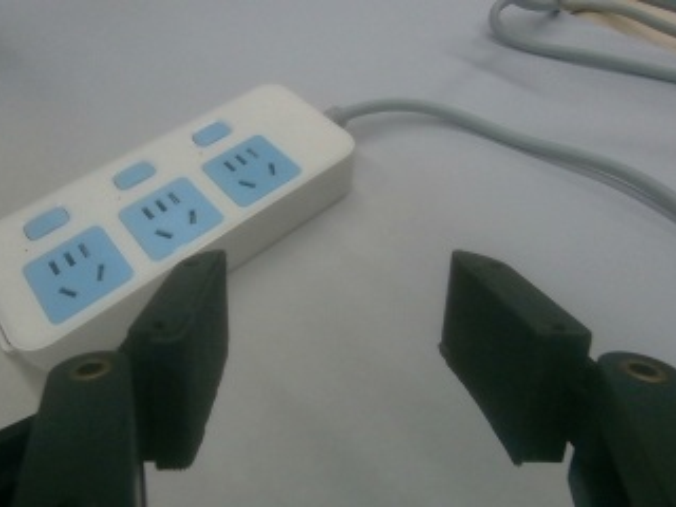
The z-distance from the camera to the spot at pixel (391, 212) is 23 centimetres.
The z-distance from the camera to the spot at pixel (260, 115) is 23 centimetres.
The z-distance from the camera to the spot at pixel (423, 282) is 21 centimetres.
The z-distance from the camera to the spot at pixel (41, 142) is 25 centimetres.
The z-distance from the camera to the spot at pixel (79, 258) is 17 centimetres.
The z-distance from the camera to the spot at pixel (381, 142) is 26 centimetres.
